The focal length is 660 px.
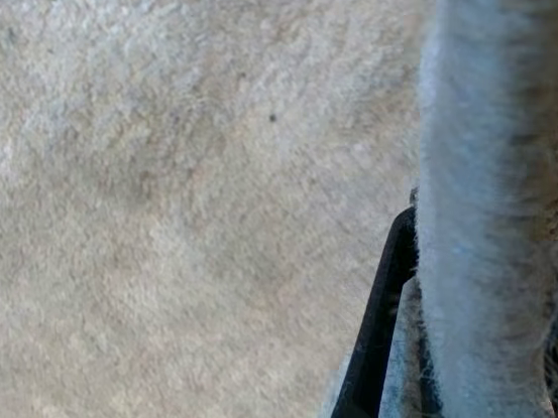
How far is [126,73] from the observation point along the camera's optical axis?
0.243 metres

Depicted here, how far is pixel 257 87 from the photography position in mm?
233

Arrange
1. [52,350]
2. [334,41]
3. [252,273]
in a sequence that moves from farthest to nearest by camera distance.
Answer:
[52,350]
[252,273]
[334,41]

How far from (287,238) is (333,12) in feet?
0.303

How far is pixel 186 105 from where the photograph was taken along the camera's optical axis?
244 mm

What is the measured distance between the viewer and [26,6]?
23.6cm

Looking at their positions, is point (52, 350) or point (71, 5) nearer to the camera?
point (71, 5)

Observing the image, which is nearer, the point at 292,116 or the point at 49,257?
the point at 292,116

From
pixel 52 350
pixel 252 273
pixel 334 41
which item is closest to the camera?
pixel 334 41

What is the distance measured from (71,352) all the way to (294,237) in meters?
0.141

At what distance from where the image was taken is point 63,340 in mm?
337

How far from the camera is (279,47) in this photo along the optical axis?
22.2 centimetres

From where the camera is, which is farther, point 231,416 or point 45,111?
point 231,416

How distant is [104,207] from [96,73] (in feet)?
0.192

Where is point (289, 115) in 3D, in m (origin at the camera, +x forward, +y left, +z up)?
(0.236, -0.005, 0.032)

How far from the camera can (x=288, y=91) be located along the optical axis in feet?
0.756

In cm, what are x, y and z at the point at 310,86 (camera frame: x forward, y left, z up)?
(22.8, -1.1, 4.1)

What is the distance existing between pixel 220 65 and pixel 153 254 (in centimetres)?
9.4

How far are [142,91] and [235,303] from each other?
9.9 cm

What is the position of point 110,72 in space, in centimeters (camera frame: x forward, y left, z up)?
(24.4, 5.5, 4.6)

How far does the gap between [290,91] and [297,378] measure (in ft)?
0.469

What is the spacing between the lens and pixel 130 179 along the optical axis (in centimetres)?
27.0

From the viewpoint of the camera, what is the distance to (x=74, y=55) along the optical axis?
0.244 metres
